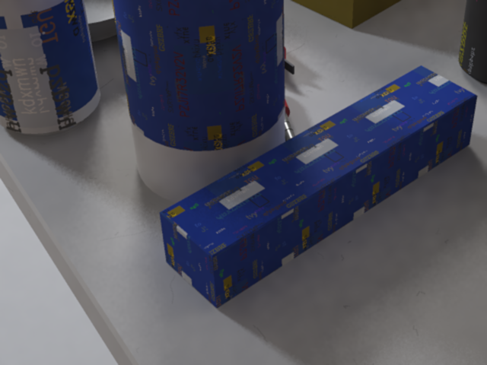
Distance of the point at x=109, y=294 from the lens? Answer: Around 18 inches.
Distance of the box @ x=314, y=183 from the lens? Answer: Around 18 inches.
Distance of the point at x=294, y=129 from the lens? Answer: Around 21 inches.
Distance of the point at x=232, y=272 from the lens? Answer: Around 17 inches.
Distance of the point at x=19, y=288 from the lens? Answer: Around 62 inches.
Distance of the point at x=291, y=134 from the lens? Answer: Around 21 inches.
Let me check the distance from the point at x=294, y=129 to the box @ x=314, y=183. Answer: Around 4 inches.
Range to the point at x=225, y=299? Answer: Around 17 inches.
